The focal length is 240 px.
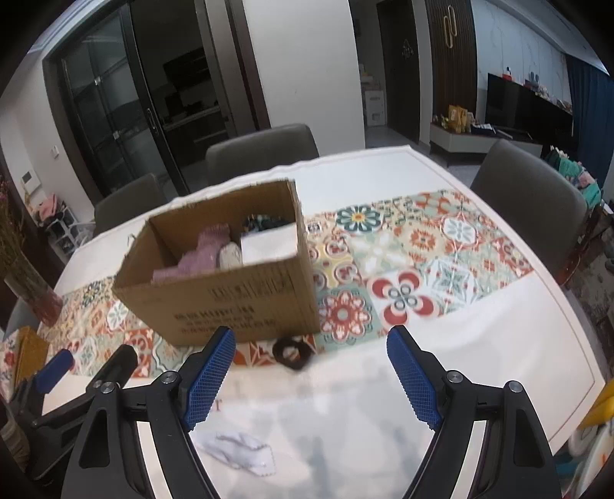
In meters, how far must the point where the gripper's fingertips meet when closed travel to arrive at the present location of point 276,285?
0.093

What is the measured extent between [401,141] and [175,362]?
3221 mm

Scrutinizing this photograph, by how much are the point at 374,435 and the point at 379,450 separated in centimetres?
2.0

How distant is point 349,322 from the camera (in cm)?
31.3

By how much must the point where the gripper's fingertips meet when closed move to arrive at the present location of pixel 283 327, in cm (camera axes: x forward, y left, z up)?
(15.1, 3.4, -4.1)

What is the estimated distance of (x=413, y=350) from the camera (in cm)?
9.2

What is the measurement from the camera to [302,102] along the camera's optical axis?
46.53 inches

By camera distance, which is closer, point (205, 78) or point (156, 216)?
point (156, 216)

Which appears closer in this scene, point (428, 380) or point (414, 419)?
point (428, 380)

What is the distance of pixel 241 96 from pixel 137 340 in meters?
1.523

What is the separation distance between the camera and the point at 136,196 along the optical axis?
2.194 ft

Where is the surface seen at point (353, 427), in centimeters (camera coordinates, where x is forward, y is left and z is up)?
(21.8, -4.8, -18.3)

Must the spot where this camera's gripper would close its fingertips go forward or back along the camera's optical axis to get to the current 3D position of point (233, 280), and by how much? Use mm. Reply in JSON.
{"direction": "forward", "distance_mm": 74}

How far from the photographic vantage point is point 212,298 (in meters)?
0.221

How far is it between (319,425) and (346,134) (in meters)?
1.567

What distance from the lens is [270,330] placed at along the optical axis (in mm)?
282

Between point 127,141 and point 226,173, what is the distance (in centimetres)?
127.4

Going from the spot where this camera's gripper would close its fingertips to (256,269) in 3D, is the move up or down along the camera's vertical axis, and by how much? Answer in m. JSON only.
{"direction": "up", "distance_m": 0.032}

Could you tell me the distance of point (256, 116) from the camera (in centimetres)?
122.6

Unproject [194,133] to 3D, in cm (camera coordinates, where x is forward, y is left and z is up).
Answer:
(273.3, 166.8, 189.2)

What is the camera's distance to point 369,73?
2.735 meters

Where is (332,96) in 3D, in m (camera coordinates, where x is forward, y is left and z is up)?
(1.176, -0.134, 1.022)

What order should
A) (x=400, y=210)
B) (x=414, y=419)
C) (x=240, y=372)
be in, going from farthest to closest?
(x=400, y=210) > (x=240, y=372) > (x=414, y=419)

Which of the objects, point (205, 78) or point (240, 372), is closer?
point (240, 372)

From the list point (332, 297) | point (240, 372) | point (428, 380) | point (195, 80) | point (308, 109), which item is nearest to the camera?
point (428, 380)

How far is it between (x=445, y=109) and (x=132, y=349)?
9.640 feet

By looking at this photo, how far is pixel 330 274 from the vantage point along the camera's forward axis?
0.374 meters
